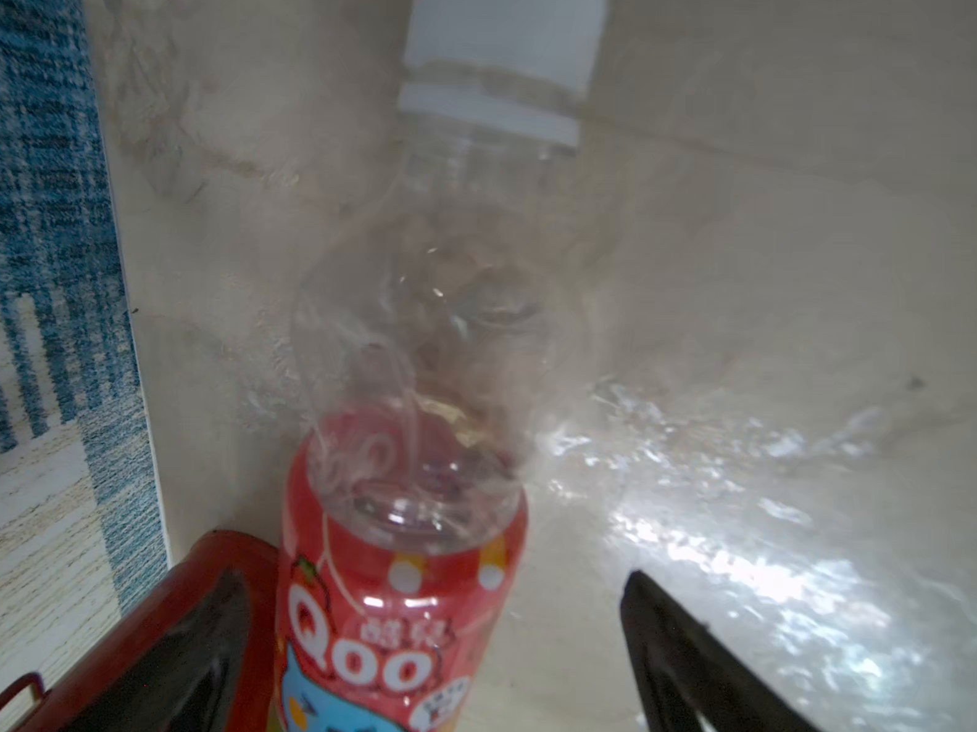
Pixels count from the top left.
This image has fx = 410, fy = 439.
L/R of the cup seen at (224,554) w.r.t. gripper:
left
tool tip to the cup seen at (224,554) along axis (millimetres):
63
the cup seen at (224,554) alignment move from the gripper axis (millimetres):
left 94, then down 67
